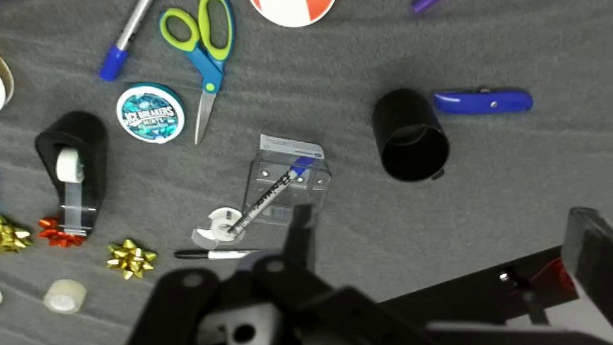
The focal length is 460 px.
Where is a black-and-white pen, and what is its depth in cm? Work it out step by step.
Pixel: (198, 254)
Endpoints: (173, 254), (247, 254)
Apparent size = 247 - 173 = 74 px
True size: about 11.3 cm
Depth = focal length * true size / apparent size = 460 * 11.3 / 74 = 70.2 cm
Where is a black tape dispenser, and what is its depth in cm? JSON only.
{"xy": [72, 143], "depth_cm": 53.2}
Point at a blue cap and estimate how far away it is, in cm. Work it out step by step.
Pixel: (117, 55)
Endpoints: (104, 80), (120, 49)
Apparent size = sqrt((120 - 104)^2 + (80 - 49)^2) = 35 px
True size: about 4.2 cm
Depth = focal length * true size / apparent size = 460 * 4.2 / 35 = 55.2 cm
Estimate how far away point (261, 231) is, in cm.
73.1
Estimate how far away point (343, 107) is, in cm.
61.1
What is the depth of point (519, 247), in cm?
81.8
